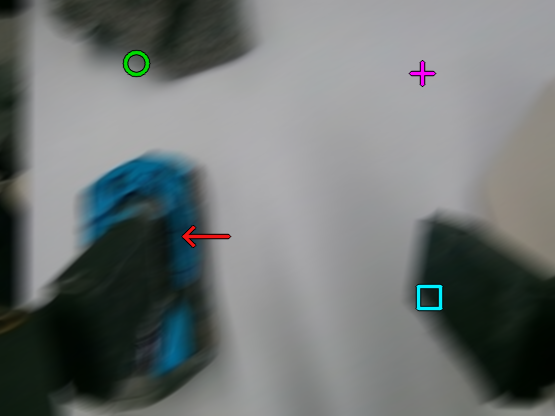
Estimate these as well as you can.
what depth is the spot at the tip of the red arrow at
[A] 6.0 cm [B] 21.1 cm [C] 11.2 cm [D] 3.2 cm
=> B
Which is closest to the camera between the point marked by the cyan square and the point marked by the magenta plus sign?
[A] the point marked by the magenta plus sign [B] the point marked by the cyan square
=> B
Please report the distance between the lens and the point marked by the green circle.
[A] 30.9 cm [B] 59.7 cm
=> A
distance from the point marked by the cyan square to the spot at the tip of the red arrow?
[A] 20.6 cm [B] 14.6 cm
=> B
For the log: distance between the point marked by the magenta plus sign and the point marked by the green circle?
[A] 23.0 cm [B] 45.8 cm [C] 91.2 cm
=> A
